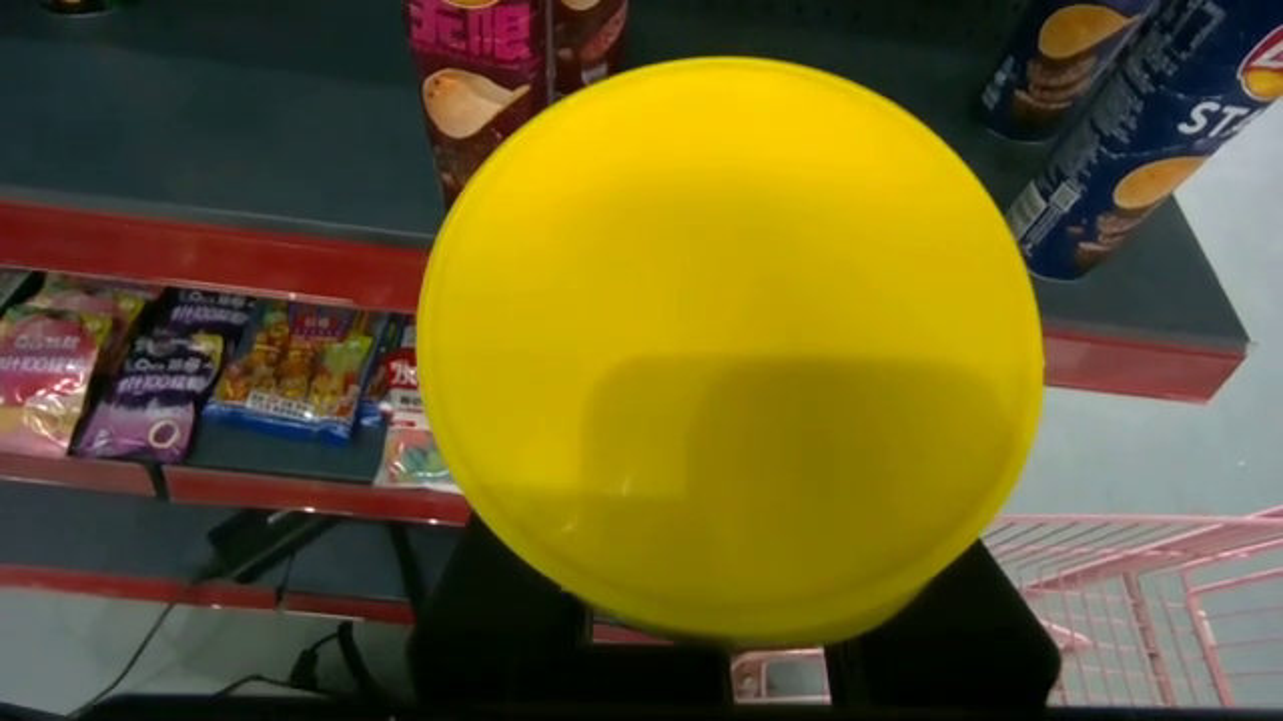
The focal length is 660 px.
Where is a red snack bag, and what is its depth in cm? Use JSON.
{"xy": [51, 339], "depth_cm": 75.0}
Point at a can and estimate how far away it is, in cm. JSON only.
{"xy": [1195, 81], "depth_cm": 32.3}
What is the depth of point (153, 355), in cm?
77.8
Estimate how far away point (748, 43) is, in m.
0.549
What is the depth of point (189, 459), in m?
0.732
